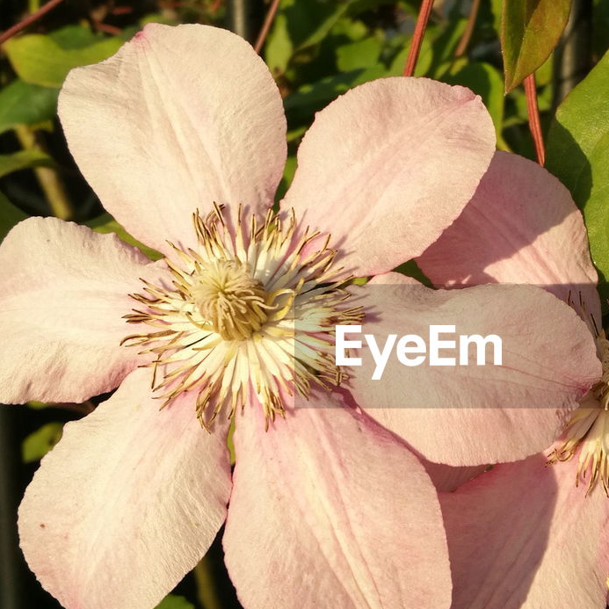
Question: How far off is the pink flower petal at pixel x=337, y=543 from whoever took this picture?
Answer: 11.0 inches

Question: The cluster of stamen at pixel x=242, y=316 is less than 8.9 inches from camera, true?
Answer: no

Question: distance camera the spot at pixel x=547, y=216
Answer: 11.6 inches

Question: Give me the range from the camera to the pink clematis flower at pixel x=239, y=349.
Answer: 11.8 inches

